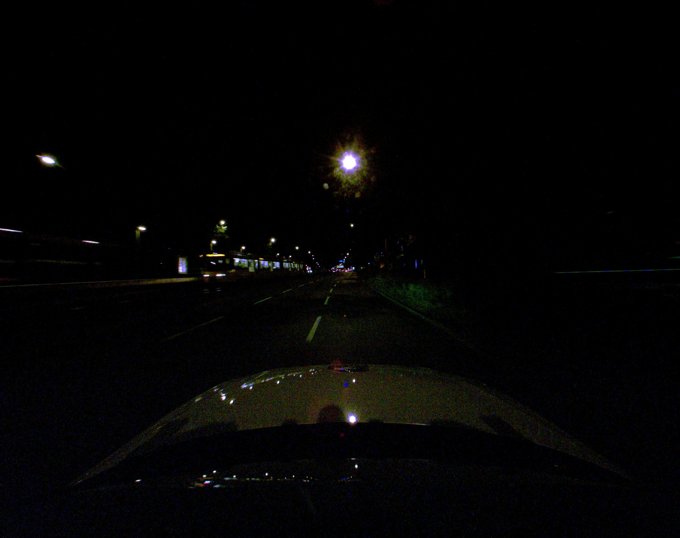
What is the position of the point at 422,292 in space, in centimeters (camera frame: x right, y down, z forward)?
(322, 104, 1057)

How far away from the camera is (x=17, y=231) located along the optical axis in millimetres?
12056

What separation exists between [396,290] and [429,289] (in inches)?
97.5

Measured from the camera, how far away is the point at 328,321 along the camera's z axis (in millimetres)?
7674

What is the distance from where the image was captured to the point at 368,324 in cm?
706

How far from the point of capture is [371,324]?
703 cm

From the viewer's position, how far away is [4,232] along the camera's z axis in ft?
39.8

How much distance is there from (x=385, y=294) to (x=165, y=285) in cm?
1919

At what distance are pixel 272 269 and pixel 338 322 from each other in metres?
33.9

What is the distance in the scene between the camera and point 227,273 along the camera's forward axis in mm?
25689

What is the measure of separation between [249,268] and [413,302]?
82.9ft

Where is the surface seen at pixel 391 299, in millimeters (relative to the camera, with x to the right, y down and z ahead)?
(2272, 1505, 12338)

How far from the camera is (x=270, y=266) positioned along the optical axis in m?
38.4

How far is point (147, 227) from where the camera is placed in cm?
3498

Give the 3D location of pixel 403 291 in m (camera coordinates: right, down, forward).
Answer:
(2.97, 1.18, 12.87)

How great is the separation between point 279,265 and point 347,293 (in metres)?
29.7

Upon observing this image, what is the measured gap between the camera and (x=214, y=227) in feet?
159
